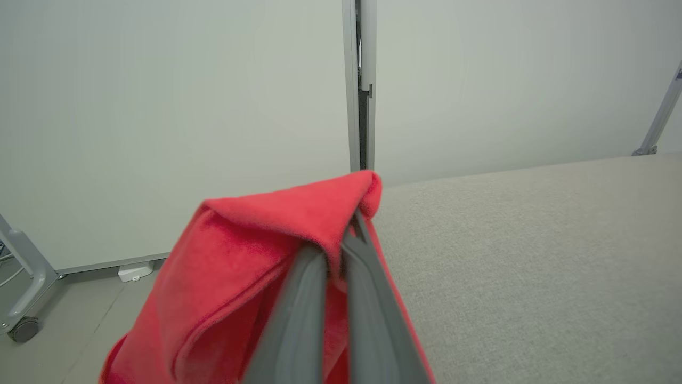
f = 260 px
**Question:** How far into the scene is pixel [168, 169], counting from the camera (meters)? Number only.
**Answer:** 0.665

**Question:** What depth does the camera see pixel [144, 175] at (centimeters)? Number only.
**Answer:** 66.0

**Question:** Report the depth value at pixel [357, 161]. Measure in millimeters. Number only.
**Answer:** 751

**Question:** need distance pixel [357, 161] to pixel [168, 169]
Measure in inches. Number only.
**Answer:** 19.7

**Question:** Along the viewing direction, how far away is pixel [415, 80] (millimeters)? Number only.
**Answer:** 653

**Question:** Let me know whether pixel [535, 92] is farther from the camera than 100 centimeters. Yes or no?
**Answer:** no

